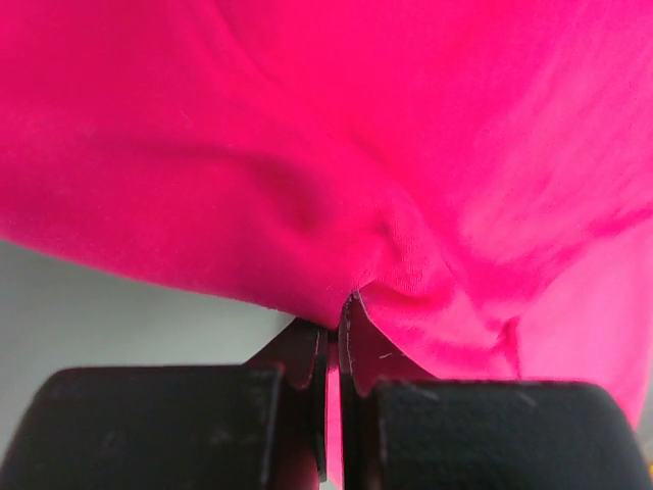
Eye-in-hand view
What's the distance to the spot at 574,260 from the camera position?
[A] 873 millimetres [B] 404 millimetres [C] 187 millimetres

C

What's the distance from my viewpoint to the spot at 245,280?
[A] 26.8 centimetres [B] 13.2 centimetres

B

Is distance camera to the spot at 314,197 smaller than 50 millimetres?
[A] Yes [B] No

B

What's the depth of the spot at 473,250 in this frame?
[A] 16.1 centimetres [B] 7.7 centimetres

A

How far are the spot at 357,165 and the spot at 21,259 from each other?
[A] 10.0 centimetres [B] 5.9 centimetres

A

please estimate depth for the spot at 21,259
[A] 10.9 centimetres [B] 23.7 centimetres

A

